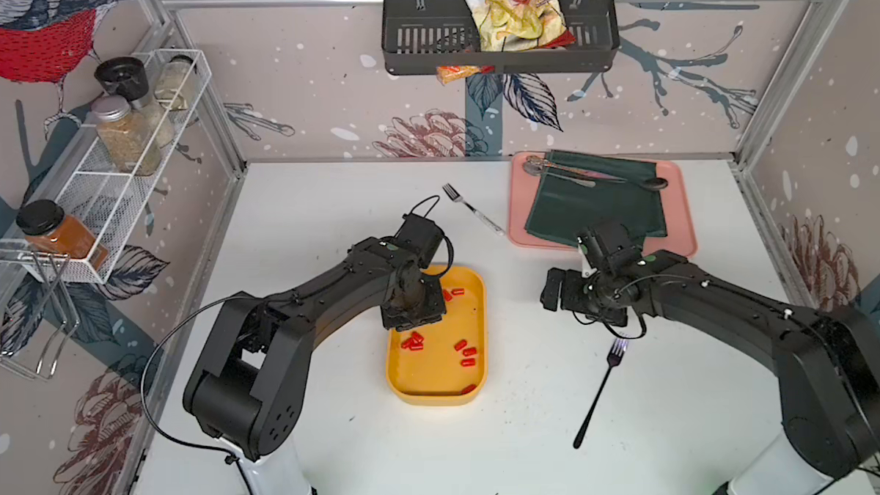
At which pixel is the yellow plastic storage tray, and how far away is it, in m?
(443, 362), 0.917 m
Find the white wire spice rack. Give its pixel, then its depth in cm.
(76, 237), 63.8 cm
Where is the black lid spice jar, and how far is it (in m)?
(125, 75), 0.748 m
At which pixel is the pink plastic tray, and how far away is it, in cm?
(678, 241), 107.9 cm
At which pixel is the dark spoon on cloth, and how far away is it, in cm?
(538, 164), 120.6 cm
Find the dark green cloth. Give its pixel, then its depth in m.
(562, 208), 1.149 m
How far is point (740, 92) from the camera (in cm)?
117.8
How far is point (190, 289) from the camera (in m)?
1.081
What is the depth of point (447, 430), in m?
0.858
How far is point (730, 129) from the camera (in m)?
1.240
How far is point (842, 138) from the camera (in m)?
0.953
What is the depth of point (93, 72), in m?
0.738
